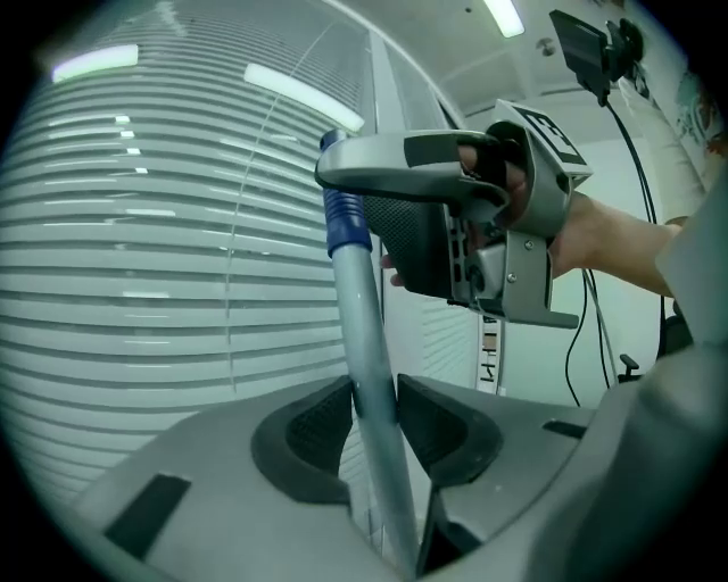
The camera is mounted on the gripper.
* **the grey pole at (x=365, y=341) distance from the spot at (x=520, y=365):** 1.432 m.
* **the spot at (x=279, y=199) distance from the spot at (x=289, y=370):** 0.179 m.
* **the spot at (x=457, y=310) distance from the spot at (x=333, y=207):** 0.450 m.
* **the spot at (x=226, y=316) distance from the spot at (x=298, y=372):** 0.089 m.
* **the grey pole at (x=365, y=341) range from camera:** 0.096 m.
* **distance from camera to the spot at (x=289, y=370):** 0.157 m.
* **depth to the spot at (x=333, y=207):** 0.101 m.
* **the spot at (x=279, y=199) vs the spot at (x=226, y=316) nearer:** The spot at (x=226, y=316).
